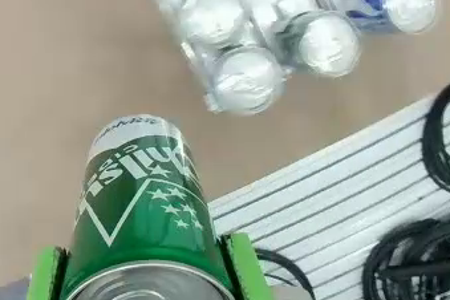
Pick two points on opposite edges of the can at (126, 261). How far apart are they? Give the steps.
Real size ~ 4.4 cm
Edges: (63, 282), (214, 234)
Apparent size = sqrt((214 - 63)**2 + (282 - 234)**2) = 158 px
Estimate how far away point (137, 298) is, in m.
0.117
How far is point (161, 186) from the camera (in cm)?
15.1
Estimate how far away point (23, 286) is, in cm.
163.2
